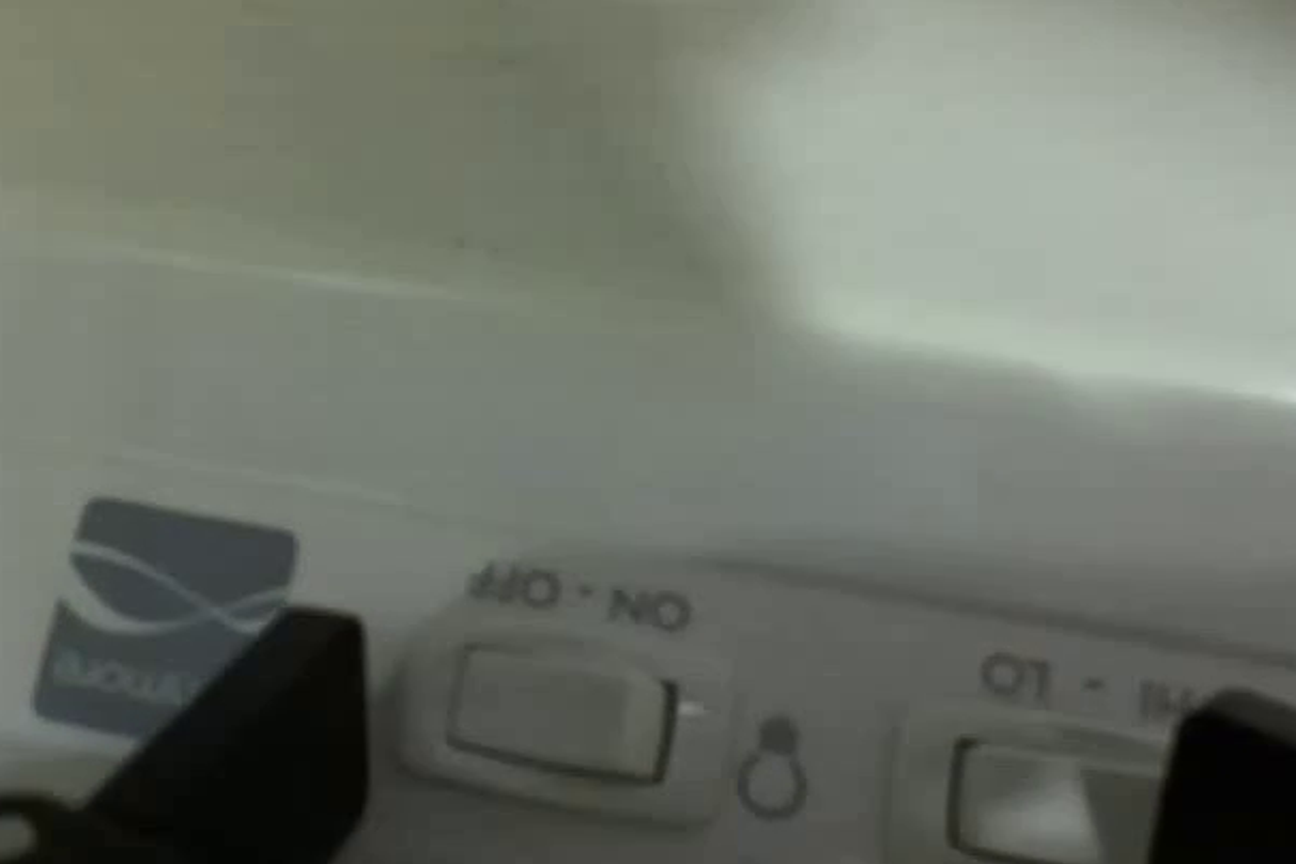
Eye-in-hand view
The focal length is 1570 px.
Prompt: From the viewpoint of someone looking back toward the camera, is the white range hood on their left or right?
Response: left

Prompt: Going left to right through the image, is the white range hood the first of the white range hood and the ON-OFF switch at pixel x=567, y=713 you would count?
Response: no

